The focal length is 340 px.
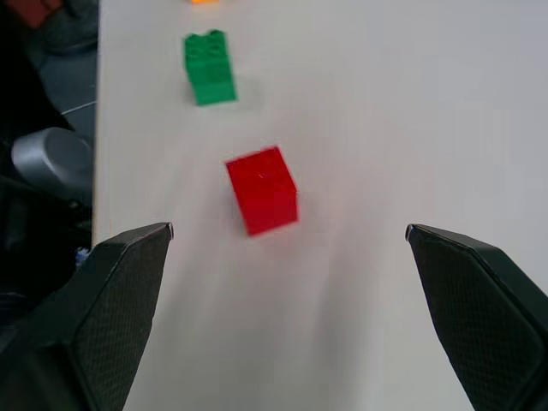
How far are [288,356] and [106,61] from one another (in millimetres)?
273

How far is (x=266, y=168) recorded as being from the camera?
0.562 feet

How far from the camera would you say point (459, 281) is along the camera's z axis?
0.075m

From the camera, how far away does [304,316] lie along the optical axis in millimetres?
166

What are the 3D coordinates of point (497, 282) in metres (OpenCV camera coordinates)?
(0.044, 0.015, 0.064)

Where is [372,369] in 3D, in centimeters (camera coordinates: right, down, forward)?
(4.5, 7.2, 14.7)

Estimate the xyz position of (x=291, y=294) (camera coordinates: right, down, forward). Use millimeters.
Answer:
(11, 46, 172)

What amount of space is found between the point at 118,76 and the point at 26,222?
173 millimetres

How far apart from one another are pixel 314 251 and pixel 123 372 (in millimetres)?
127

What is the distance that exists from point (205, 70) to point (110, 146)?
0.084m

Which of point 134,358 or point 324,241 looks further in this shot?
point 324,241

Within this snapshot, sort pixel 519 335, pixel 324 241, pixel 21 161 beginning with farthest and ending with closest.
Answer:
pixel 21 161, pixel 324 241, pixel 519 335

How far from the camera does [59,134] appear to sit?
0.399 meters

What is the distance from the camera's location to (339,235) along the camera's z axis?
18.6 centimetres

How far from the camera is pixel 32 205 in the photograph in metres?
0.341

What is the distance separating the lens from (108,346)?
0.202 ft

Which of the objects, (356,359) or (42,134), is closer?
(356,359)

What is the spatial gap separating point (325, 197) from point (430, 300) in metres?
0.114

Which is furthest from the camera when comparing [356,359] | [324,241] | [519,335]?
[324,241]

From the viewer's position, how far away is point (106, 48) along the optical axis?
294 millimetres

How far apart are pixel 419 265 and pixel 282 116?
0.162 metres

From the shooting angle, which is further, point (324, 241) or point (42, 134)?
point (42, 134)

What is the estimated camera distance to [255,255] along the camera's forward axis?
0.604ft
